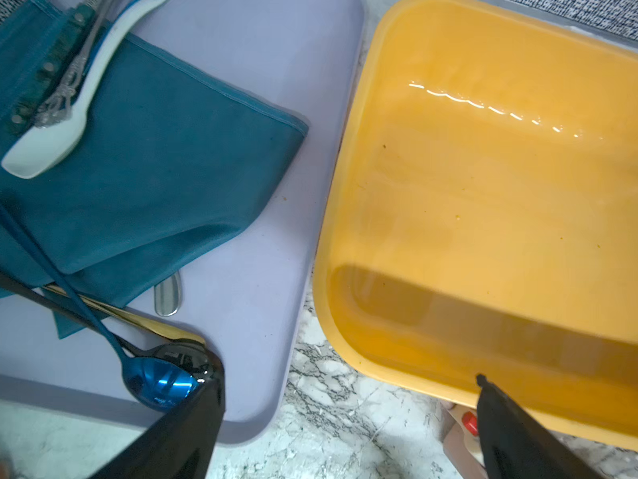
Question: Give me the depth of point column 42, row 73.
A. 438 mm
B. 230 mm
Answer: B

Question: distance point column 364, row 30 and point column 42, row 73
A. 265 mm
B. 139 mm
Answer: A

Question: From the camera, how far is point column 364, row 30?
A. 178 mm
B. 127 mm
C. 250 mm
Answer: C

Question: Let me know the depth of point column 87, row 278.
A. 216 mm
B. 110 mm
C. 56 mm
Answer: A

